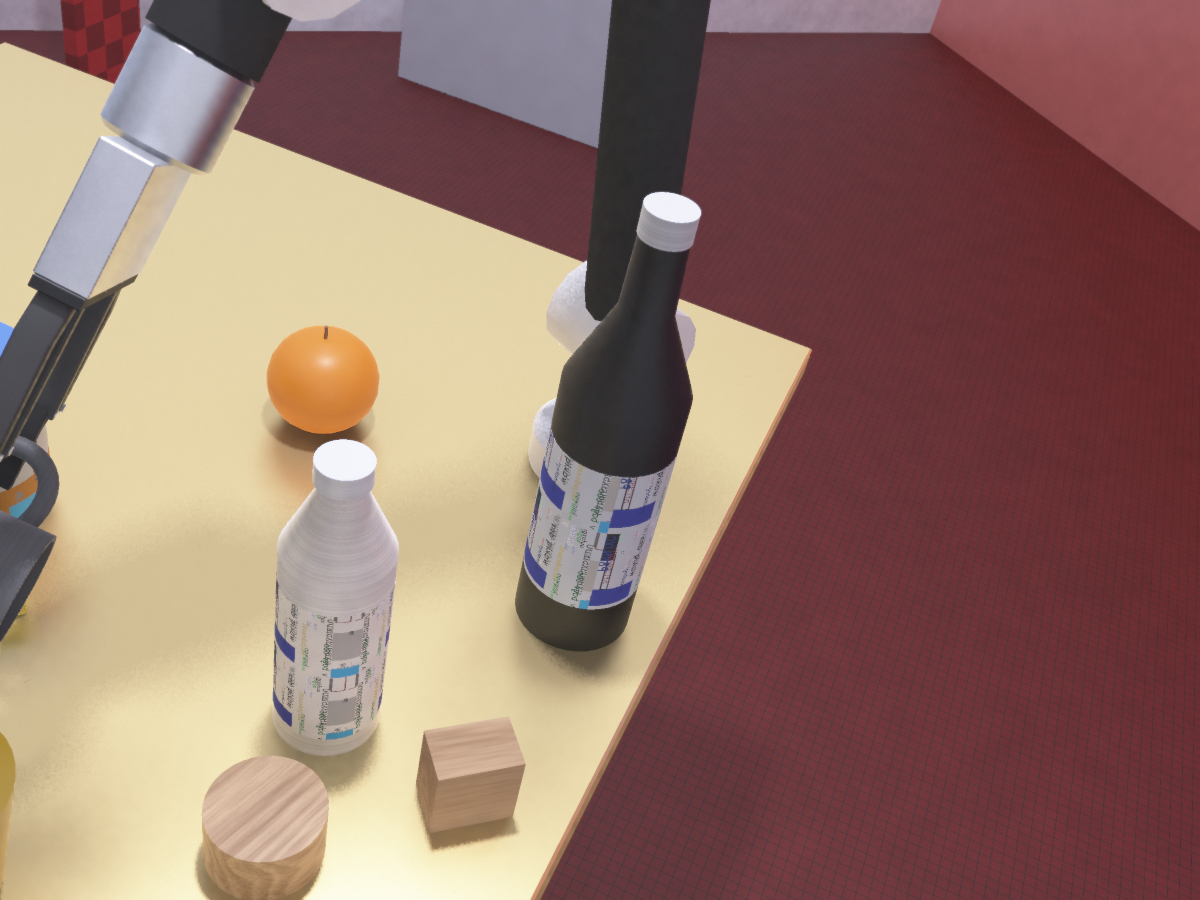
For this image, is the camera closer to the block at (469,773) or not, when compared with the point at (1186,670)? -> yes
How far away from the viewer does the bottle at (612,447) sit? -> 689 mm
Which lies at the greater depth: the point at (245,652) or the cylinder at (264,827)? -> the point at (245,652)
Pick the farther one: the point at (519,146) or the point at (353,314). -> the point at (519,146)
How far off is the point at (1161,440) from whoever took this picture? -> 2586 mm
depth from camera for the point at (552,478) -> 728 mm
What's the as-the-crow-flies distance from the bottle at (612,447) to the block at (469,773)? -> 190 mm
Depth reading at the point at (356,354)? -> 879 mm
